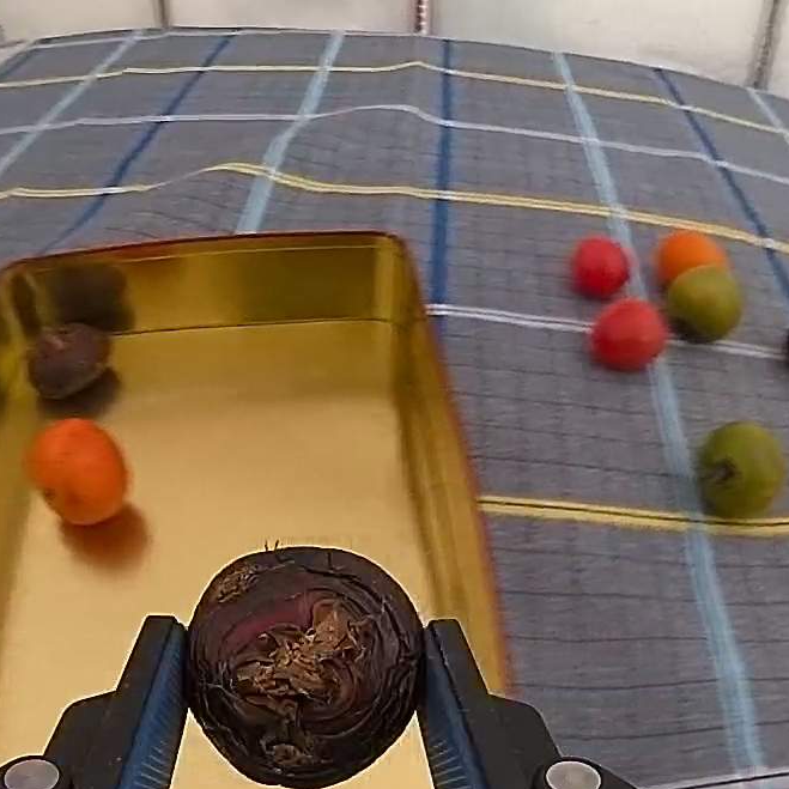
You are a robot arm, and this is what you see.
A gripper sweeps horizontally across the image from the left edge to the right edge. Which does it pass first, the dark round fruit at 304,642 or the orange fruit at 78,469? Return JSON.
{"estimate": "the orange fruit"}
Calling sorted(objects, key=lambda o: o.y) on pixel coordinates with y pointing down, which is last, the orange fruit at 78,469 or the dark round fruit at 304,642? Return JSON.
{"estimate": "the dark round fruit"}
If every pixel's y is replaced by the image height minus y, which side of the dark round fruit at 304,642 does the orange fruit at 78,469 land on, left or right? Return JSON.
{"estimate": "left"}
